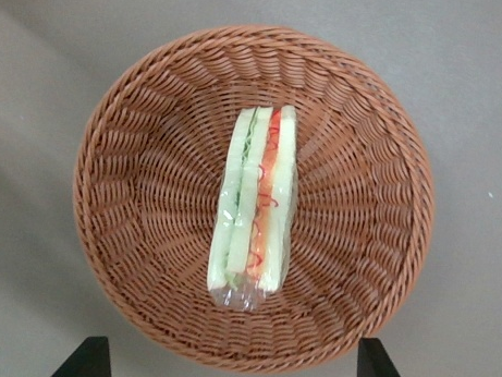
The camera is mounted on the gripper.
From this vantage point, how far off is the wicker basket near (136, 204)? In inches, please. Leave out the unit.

15.5

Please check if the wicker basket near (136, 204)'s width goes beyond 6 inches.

yes

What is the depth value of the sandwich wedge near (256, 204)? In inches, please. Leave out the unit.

11.6

